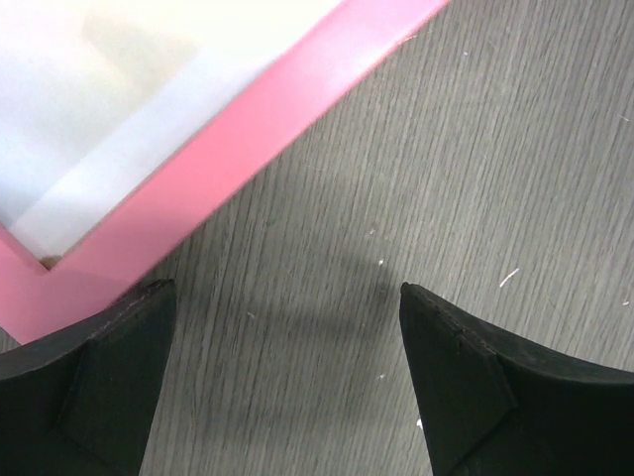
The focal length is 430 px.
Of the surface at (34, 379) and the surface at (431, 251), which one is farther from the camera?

the surface at (431, 251)

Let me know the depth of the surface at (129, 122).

13.7 cm

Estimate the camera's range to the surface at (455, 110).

15.4 cm

